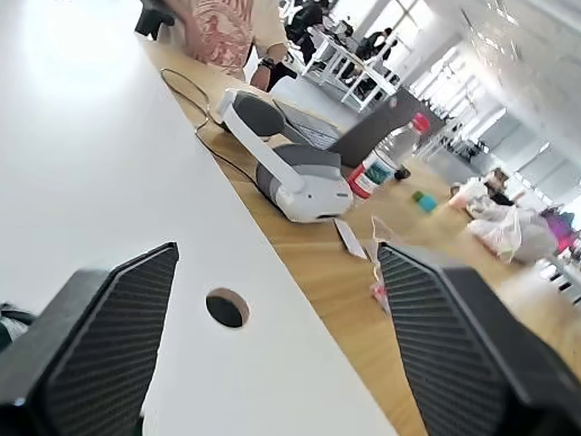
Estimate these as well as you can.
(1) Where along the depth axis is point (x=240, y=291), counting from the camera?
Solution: 357 millimetres.
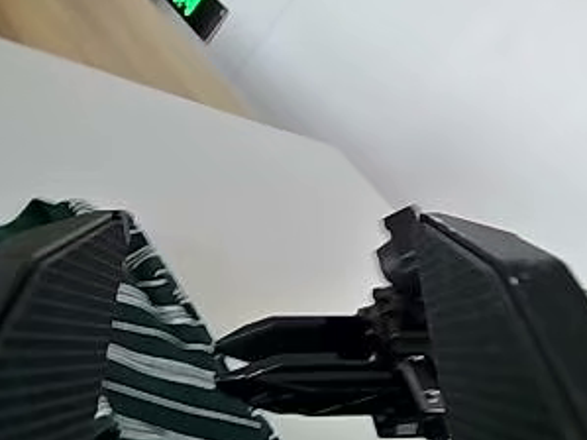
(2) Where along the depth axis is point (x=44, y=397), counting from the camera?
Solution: 72 millimetres.
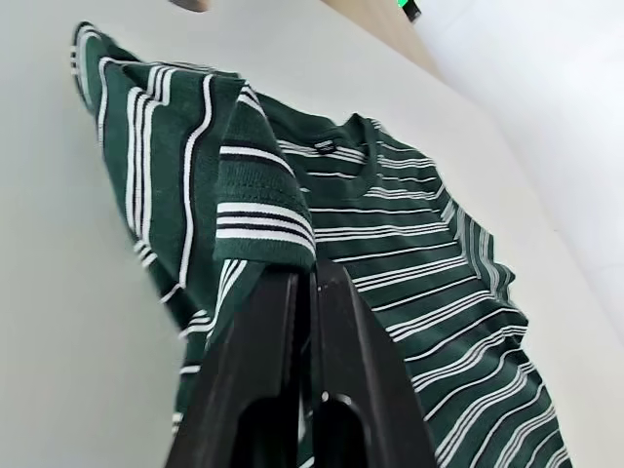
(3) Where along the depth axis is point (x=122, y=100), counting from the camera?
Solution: 117 millimetres.
